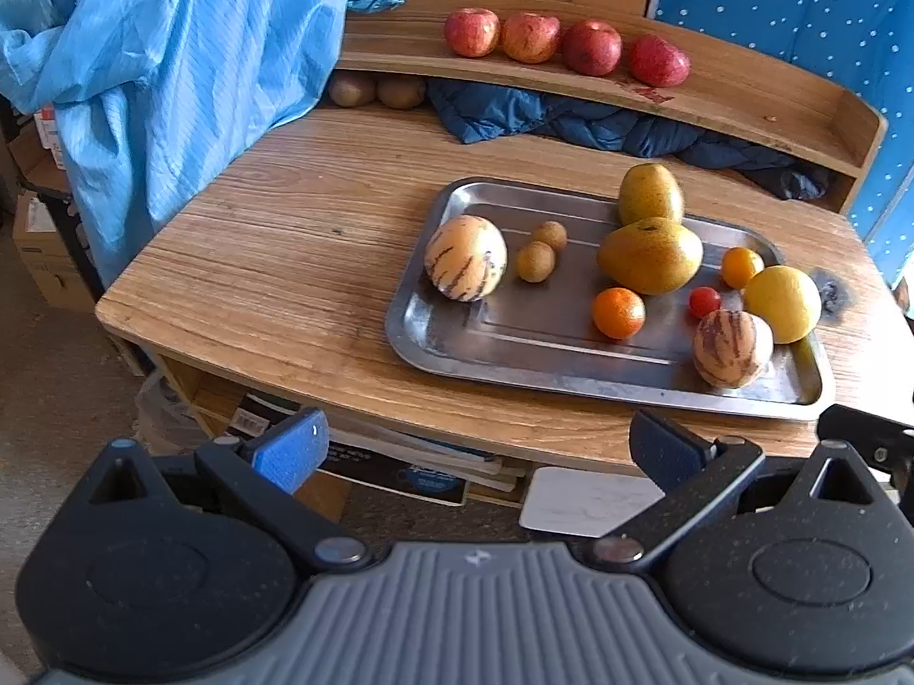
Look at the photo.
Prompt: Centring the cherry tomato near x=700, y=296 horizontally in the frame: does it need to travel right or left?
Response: Left.

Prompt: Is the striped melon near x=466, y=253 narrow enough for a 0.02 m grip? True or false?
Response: False.

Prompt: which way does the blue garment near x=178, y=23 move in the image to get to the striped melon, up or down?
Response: Down.

